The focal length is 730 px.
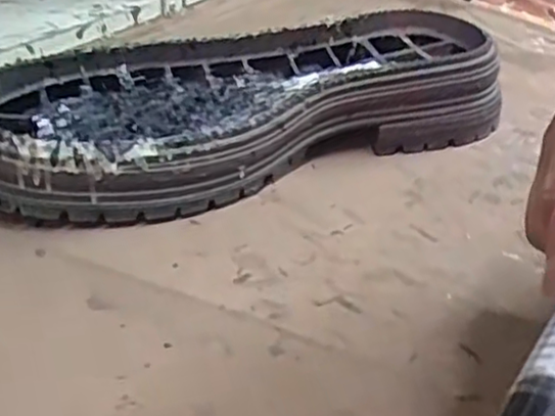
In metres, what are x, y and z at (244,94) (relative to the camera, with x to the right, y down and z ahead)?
(-0.015, -0.052, 0.335)

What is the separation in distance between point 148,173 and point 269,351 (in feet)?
0.27

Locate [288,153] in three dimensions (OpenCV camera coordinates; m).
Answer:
(0.005, -0.023, 0.307)

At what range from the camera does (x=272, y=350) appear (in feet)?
0.74

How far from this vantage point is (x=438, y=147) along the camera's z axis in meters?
0.35

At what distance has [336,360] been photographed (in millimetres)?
225

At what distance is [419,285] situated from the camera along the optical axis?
260mm

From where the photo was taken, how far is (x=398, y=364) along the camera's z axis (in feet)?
0.74

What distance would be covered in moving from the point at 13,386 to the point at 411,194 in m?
0.18

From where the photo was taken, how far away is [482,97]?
349 mm

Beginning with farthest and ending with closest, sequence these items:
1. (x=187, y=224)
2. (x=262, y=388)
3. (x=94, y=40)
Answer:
(x=94, y=40) > (x=187, y=224) > (x=262, y=388)

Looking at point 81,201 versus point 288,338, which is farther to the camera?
point 81,201

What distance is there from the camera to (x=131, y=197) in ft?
0.88

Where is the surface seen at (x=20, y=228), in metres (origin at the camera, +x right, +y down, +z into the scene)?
(-0.093, 0.007, 0.264)

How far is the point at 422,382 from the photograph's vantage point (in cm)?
22.1

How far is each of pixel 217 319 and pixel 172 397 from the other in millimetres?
34

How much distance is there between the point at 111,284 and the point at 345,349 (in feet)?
0.26

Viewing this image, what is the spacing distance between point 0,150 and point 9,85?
2.17 inches

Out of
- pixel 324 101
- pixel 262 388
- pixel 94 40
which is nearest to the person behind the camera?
pixel 262 388

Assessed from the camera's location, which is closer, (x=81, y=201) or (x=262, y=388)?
(x=262, y=388)

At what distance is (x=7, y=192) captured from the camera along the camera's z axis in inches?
10.05

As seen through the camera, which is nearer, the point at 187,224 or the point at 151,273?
the point at 151,273

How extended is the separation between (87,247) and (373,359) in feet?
0.36
